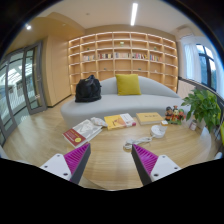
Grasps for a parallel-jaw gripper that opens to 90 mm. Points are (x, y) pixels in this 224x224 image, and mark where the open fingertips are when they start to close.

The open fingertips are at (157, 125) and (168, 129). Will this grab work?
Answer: Yes

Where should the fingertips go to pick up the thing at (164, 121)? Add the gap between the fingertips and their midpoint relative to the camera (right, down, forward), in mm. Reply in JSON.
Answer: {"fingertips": [[158, 125], [167, 129]], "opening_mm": 66, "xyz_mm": [306, 94, 456]}

